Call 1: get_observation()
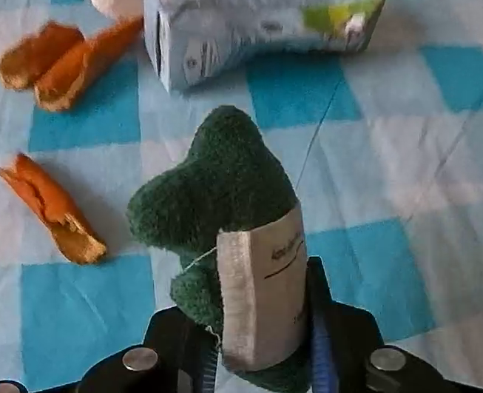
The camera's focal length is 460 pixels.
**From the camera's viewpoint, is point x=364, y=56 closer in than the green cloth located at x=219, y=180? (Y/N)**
N

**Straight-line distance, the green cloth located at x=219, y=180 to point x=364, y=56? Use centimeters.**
19.4

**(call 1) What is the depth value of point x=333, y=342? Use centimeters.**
8.8

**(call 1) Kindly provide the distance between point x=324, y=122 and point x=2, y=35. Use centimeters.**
19.5

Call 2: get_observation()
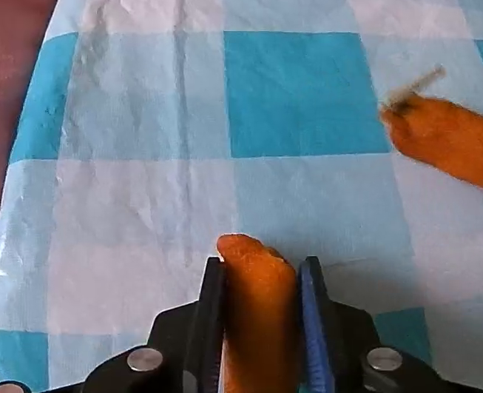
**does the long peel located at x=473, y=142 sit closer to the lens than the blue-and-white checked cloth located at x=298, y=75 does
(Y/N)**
Y

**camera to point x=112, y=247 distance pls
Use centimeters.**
13.3

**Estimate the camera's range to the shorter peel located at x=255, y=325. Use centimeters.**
11.2

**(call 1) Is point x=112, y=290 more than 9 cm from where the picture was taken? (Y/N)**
Y

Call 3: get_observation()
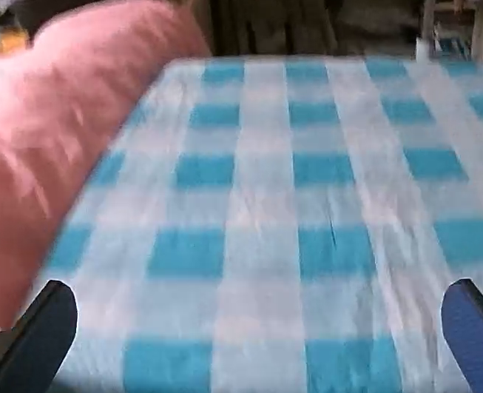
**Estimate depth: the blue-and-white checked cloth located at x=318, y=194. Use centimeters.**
40.2

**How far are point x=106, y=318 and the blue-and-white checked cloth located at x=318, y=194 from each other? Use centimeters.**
21.0

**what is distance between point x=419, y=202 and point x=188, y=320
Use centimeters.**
22.2

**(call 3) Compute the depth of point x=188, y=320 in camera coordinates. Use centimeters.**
29.9

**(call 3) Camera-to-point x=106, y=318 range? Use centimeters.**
30.1

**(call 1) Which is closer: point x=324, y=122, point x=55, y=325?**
point x=55, y=325

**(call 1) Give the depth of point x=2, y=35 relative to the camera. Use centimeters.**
23.4

